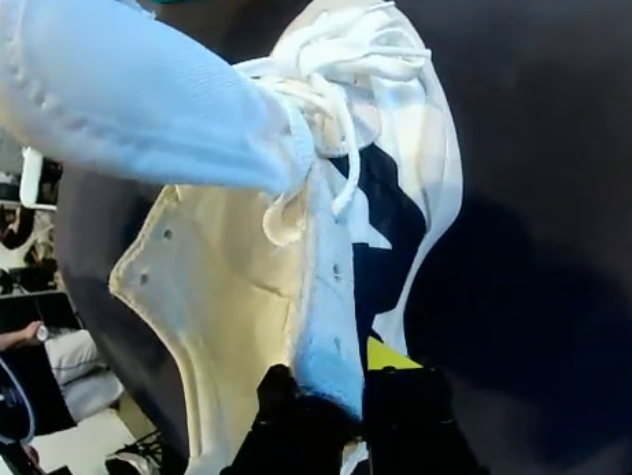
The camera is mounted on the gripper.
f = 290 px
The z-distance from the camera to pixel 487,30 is 15.8 cm.
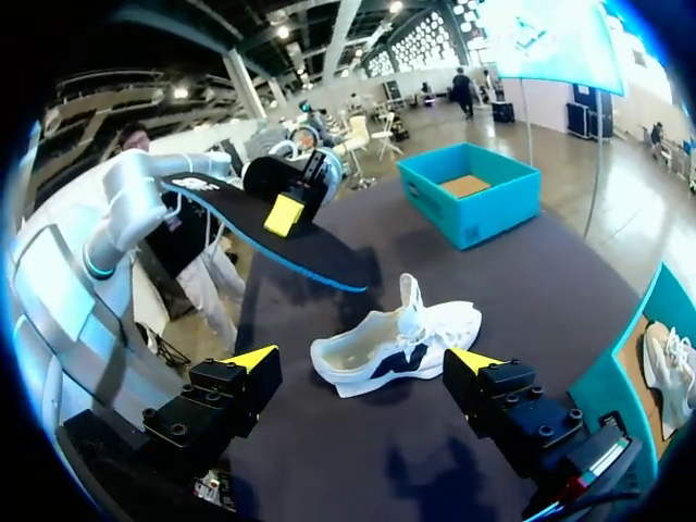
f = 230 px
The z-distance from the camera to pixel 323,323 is 50.6 cm.
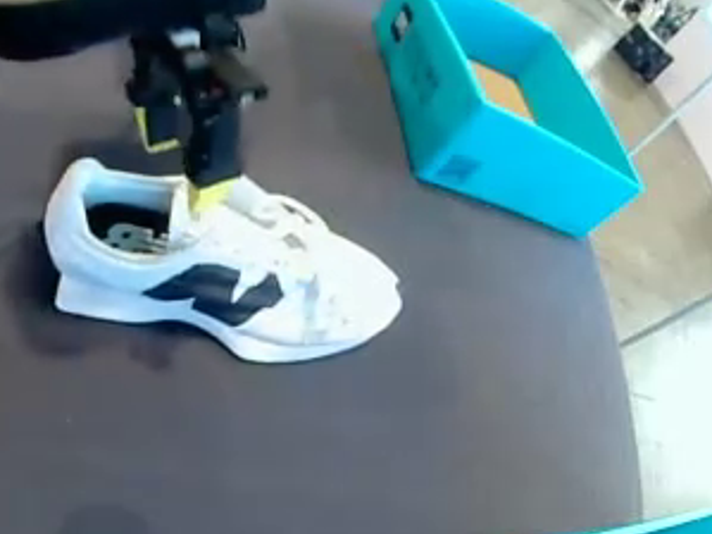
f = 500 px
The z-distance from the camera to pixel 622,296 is 220.3 cm.
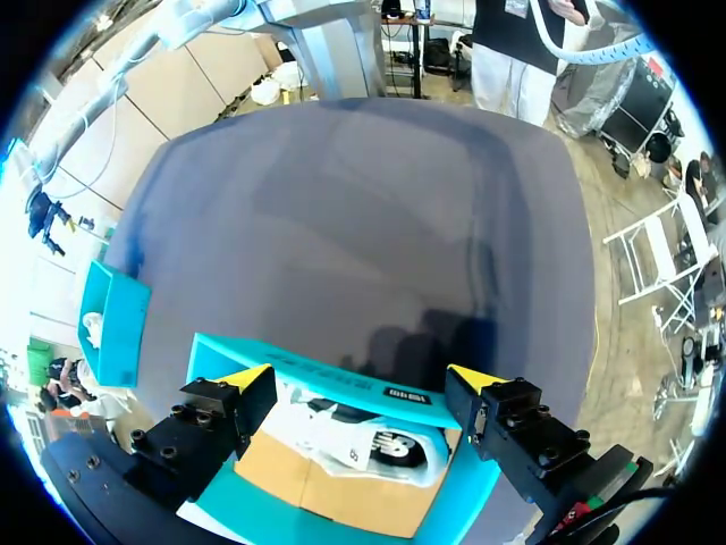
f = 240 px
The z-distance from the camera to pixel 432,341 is 32.9 cm.
